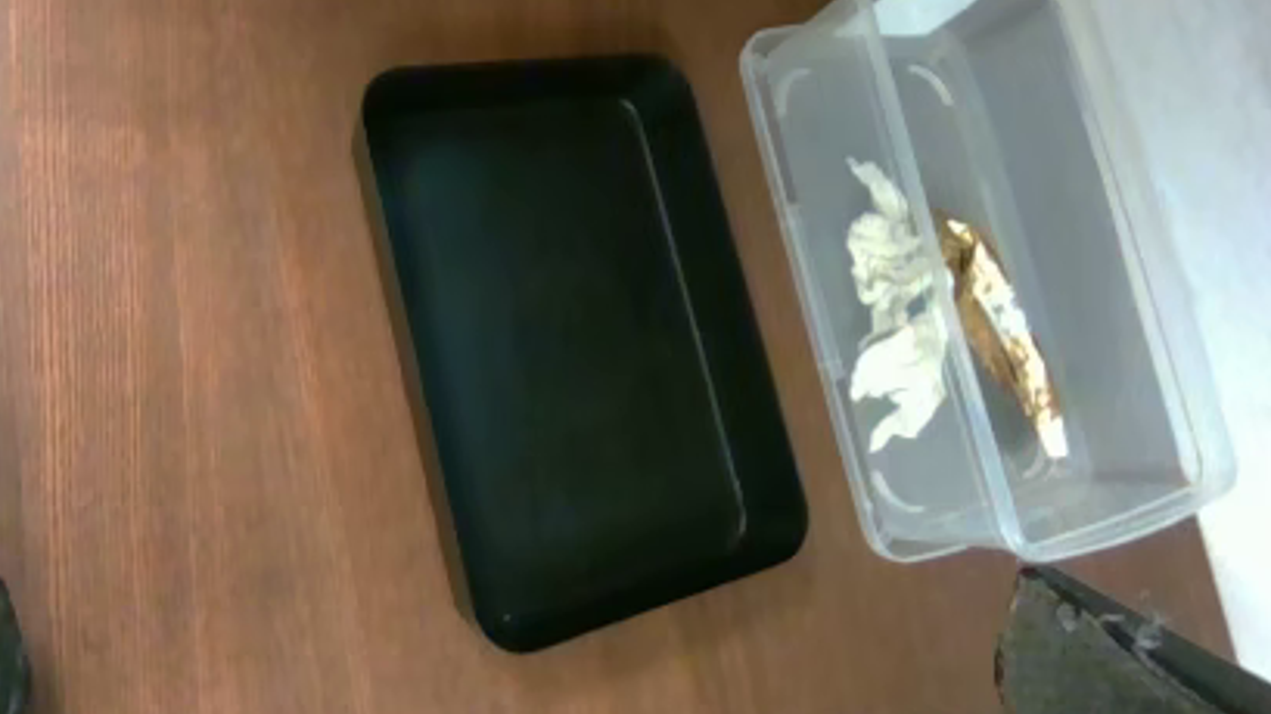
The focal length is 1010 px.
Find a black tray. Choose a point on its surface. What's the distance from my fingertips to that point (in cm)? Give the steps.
Where the fingertips would meet: pixel (513, 629), depth ≈ 9.5 cm
Black tray: pixel (585, 361), depth ≈ 51.5 cm
Ahead = object depth − fingertip depth = 51.5 − 9.5 = 42.0 cm
Right of the fingertips ≈ 3.3 cm
Down from the fingertips ≈ 1.1 cm
Straight-line distance = √(ahead² + right² + down²) = √(42.0² + 3.3² + 1.1²) = 42.1 cm
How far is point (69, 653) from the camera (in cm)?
39.2
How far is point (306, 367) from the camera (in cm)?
45.7
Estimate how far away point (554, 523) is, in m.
0.487
